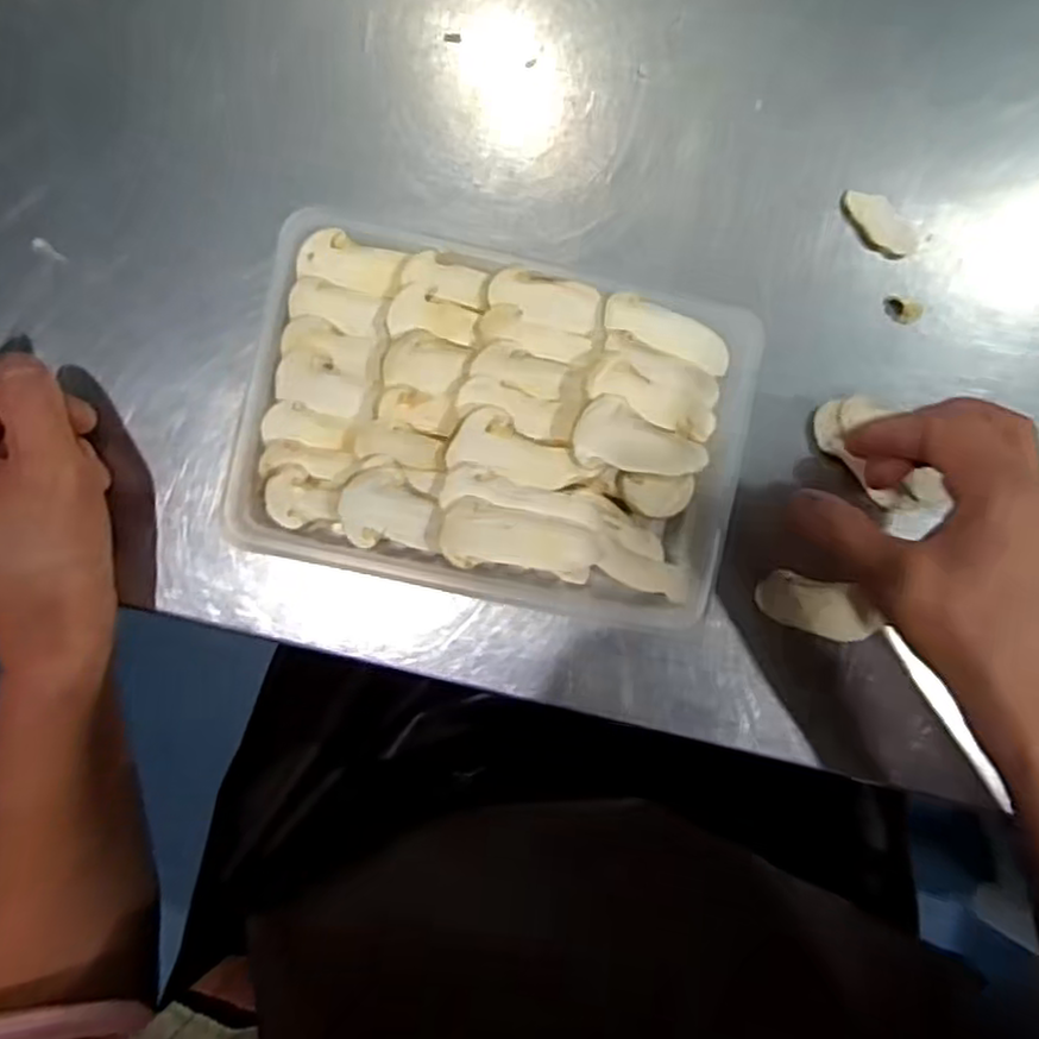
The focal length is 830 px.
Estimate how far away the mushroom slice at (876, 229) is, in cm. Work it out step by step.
Endpoints: (844, 191), (912, 255)
True span ≈ 4.4 cm
Apparent span = √((912 - 844)² + (255 - 191)²) = 93 px
Depth = focal length × true span / apparent span = 830 × 4.4 / 93 = 39.3 cm
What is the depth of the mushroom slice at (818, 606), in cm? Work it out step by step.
Endpoints: (756, 585), (882, 626)
True span ≈ 6.1 cm
Apparent span = √((882 - 756)² + (626 - 585)²) = 133 px
Depth = focal length × true span / apparent span = 830 × 6.1 / 133 = 38.1 cm
